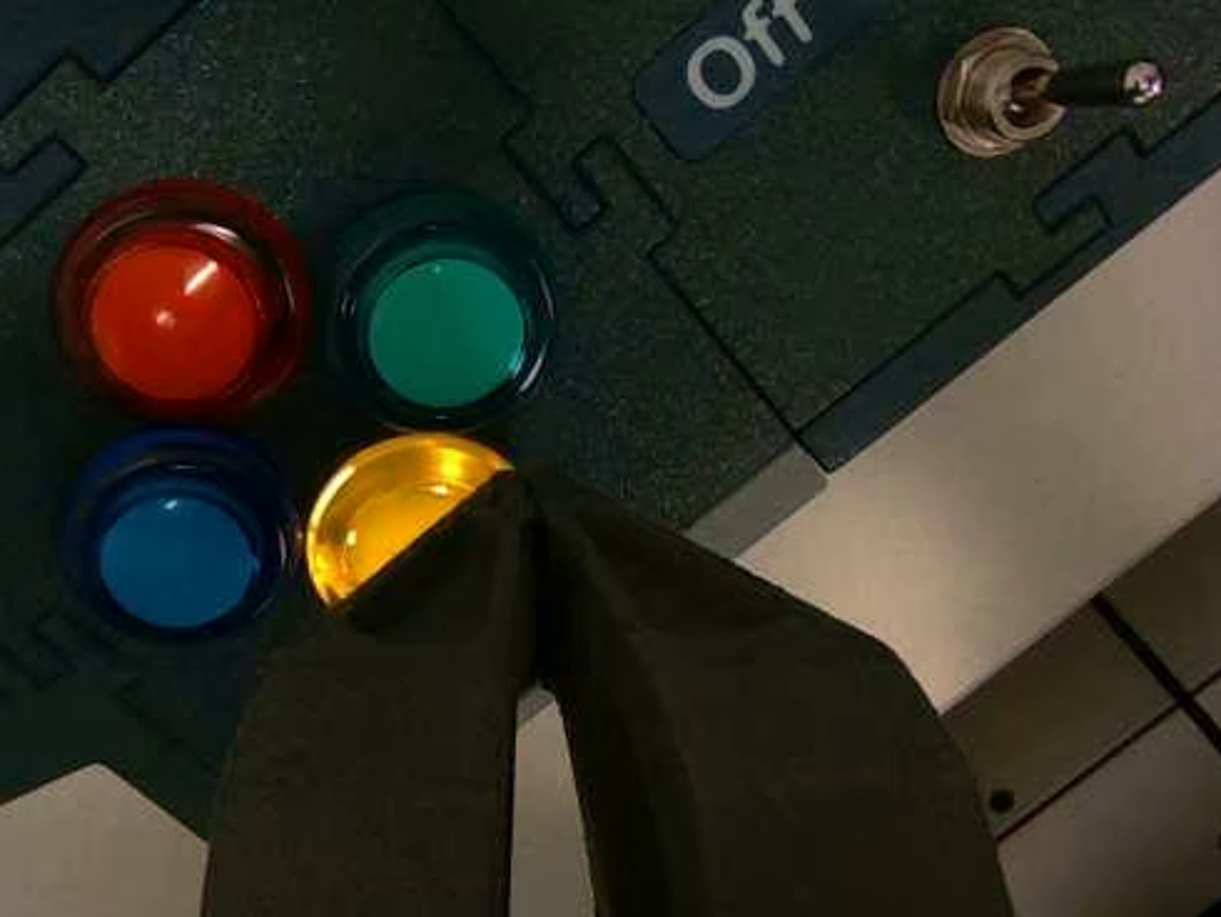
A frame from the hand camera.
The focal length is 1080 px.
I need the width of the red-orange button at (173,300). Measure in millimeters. Around 21 mm, I'd say.
